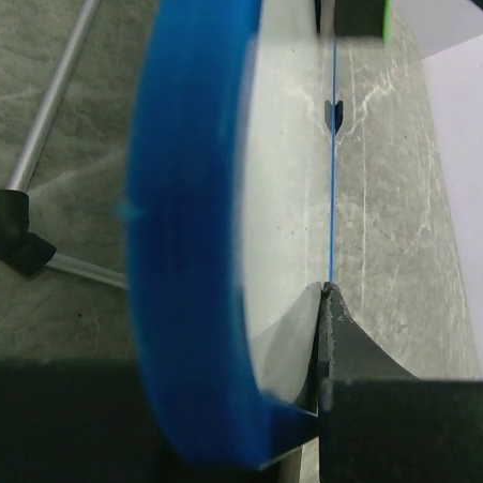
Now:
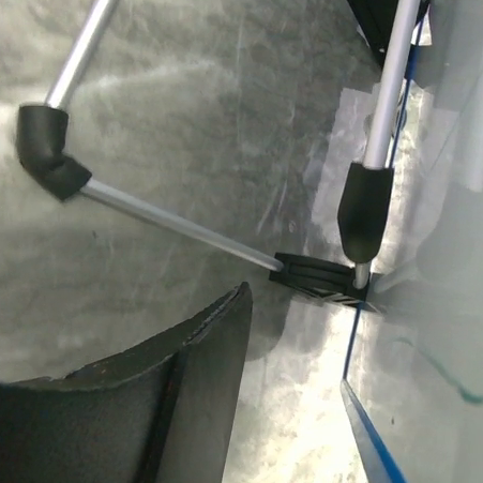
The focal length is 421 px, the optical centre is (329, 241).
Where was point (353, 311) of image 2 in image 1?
hidden
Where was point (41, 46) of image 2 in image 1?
[4, 157]
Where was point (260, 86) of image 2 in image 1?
hidden
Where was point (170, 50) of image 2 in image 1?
[114, 139]
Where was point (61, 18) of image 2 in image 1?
[17, 130]
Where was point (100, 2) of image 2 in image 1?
[47, 109]
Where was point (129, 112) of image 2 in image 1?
[89, 199]
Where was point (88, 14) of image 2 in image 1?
[39, 121]
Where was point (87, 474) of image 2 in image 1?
on the gripper
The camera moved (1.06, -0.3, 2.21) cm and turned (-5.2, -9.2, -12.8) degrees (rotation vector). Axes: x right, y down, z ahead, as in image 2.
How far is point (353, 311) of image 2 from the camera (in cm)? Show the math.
Same point in image 1: hidden, so can't triangulate
Estimated depth ≈ 25.0 cm
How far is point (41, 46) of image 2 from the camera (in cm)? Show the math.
Same point in image 1: (4, 157)
Lens distortion: too large to triangulate
Estimated depth ≈ 11.5 cm
